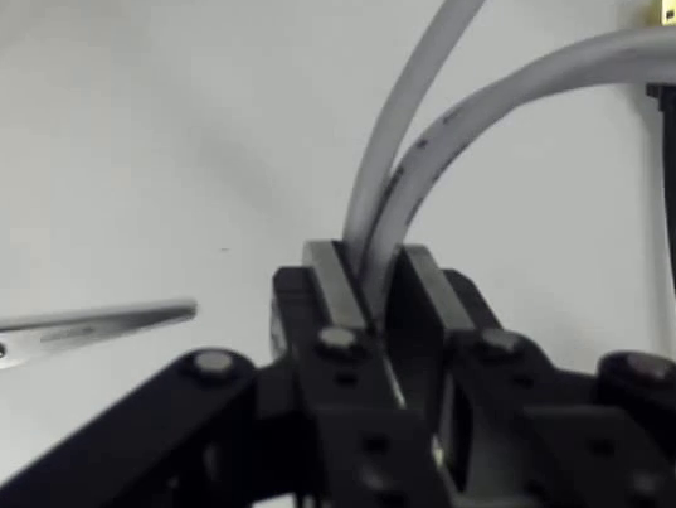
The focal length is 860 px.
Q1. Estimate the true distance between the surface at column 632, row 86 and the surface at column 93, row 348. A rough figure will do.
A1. 0.19 metres

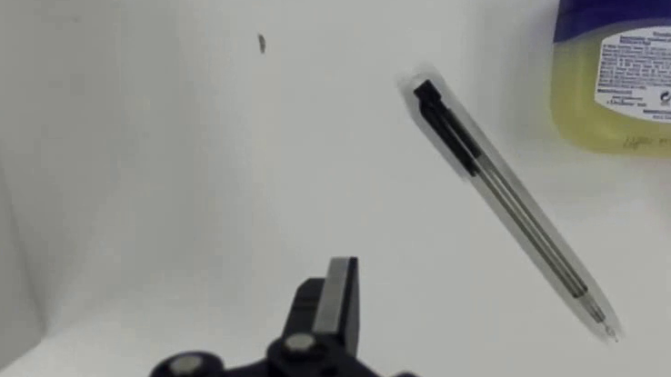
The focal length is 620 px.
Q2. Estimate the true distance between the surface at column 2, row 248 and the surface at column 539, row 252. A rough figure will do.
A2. 0.23 metres

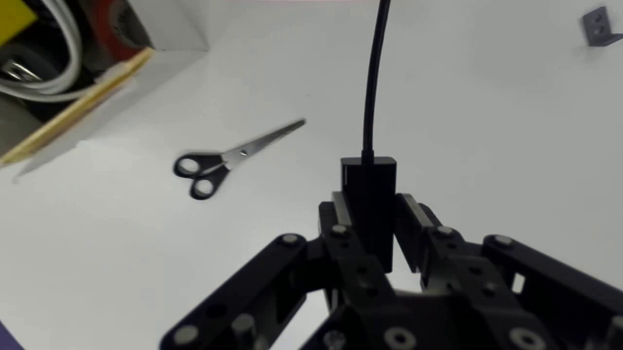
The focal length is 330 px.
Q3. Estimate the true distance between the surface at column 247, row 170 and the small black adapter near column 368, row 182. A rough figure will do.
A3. 0.20 metres

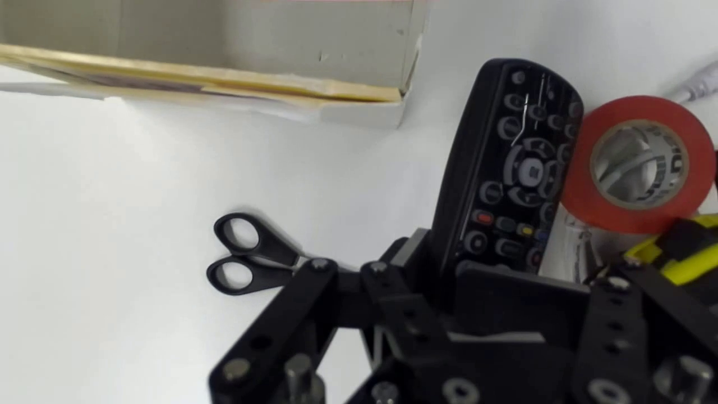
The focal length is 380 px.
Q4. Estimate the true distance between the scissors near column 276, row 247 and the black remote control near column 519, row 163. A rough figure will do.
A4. 0.15 metres

